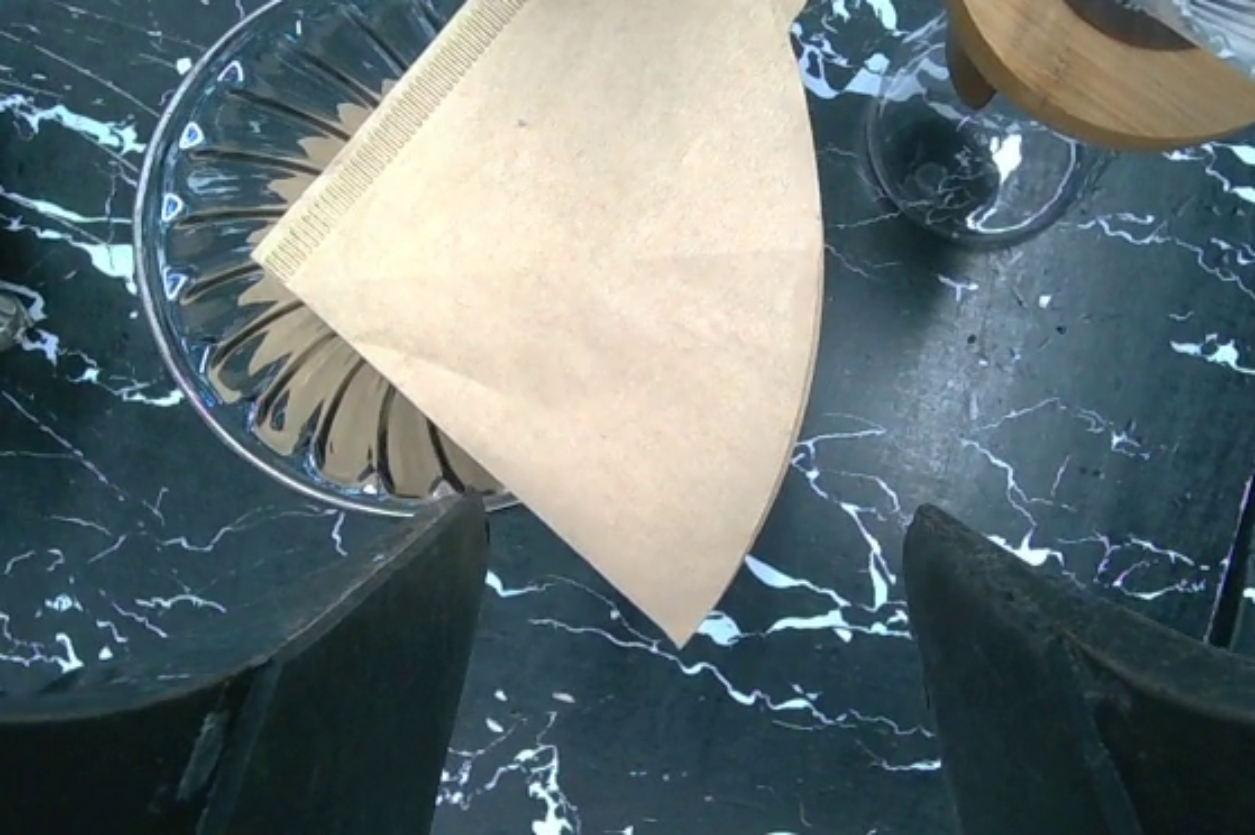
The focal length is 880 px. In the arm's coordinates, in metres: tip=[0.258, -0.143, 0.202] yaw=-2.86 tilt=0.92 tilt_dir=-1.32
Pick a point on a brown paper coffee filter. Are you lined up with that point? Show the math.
Brown paper coffee filter: at (566, 234)
Going straight down, the gripper lands at: (690, 522)
Error right in the picture ≈ -0.023 m
Error up in the picture ≈ 0.054 m
Picture right, in the arm's axes = (cos(yaw), sin(yaw)) = (cos(-2.86), sin(-2.86)) = (-0.961, -0.278)
Picture up, in the arm's axes = (-sin(yaw), cos(yaw)) = (0.278, -0.961)
Move = error right × picture right + error up × picture up = -0.023 × (-0.961, -0.278) + 0.054 × (0.278, -0.961) = (0.037, -0.045) m
New position = tip + move = (0.258, -0.143) + (0.037, -0.045) = (0.295, -0.188) m
Distance to move = √(0.037² + (-0.045)²) = 0.058 m
Lined up (within 0.02 m)? 0.058 ≥ 0.02, so no
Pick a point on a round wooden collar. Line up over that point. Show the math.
Round wooden collar: at (1069, 54)
Going straight down, the gripper lands at: (690, 522)
Error right in the picture ≈ 0.085 m
Error up in the picture ≈ 0.102 m
Picture right, in the arm's axes = (cos(yaw), sin(yaw)) = (cos(-2.86), sin(-2.86)) = (-0.961, -0.278)
Picture up, in the arm's axes = (-sin(yaw), cos(yaw)) = (0.278, -0.961)
Move = error right × picture right + error up × picture up = 0.085 × (-0.961, -0.278) + 0.102 × (0.278, -0.961) = (-0.053, -0.122) m
New position = tip + move = (0.258, -0.143) + (-0.053, -0.122) = (0.205, -0.265) m
Distance to move = √((-0.053)² + (-0.122)²) = 0.133 m
Lined up to begin with (within 0.02 m)? 0.133 ≥ 0.02, so no
